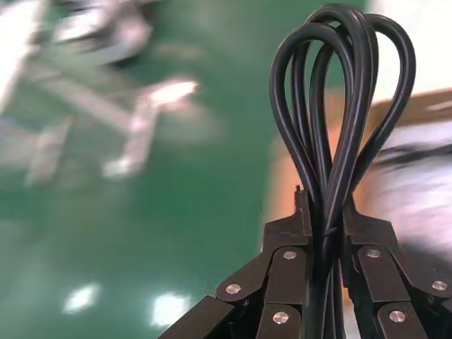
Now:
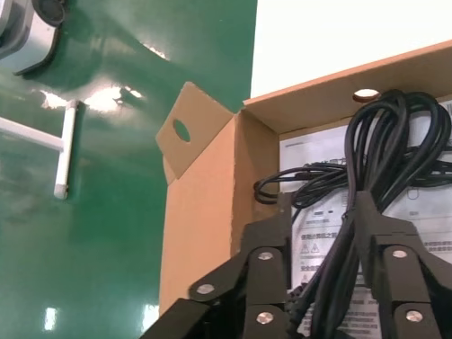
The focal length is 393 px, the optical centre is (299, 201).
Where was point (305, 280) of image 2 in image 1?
hidden
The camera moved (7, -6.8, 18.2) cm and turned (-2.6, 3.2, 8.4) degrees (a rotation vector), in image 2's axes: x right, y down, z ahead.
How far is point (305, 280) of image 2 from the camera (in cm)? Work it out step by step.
Match in image 1: hidden, so can't triangulate
Depth by eye ~ 28.6 cm
